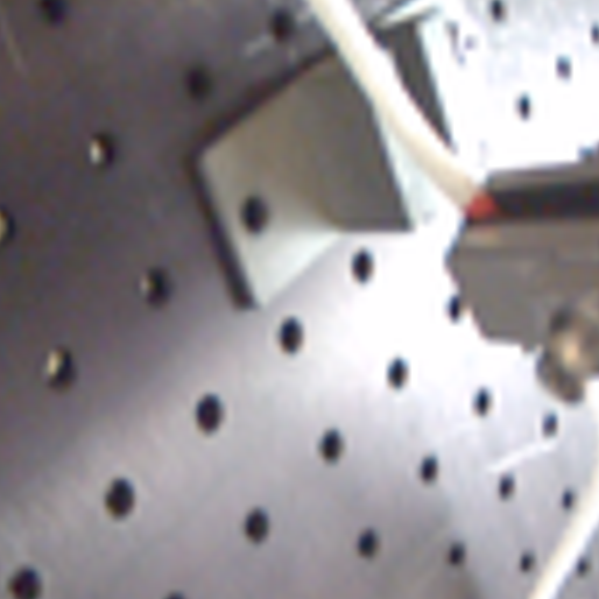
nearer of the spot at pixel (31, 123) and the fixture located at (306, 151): spot at pixel (31, 123)
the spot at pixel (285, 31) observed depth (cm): 17
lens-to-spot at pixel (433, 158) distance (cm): 13
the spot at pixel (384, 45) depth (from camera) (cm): 17
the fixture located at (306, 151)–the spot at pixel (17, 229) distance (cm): 7
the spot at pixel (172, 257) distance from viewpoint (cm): 16
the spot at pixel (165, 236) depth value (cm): 16
